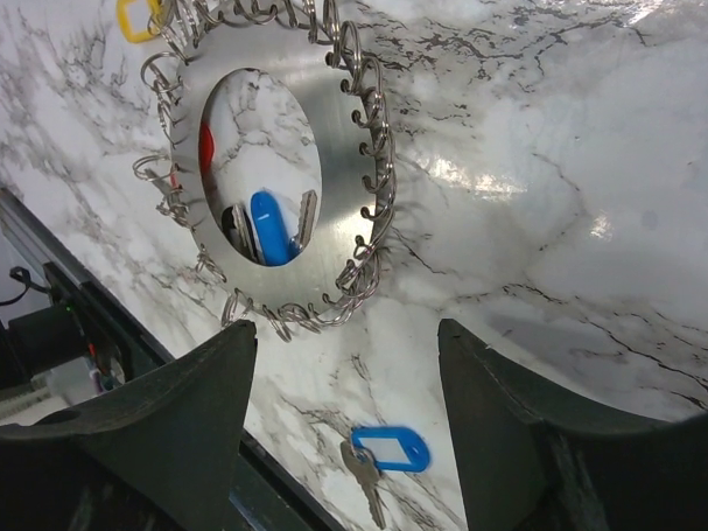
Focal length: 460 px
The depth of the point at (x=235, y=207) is 23.4 cm.
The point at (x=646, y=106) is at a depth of 10.6 cm.
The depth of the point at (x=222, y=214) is 24.7 cm.
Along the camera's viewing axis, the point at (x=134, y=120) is 28.5 cm out.
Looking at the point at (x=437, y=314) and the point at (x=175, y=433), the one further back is the point at (x=437, y=314).
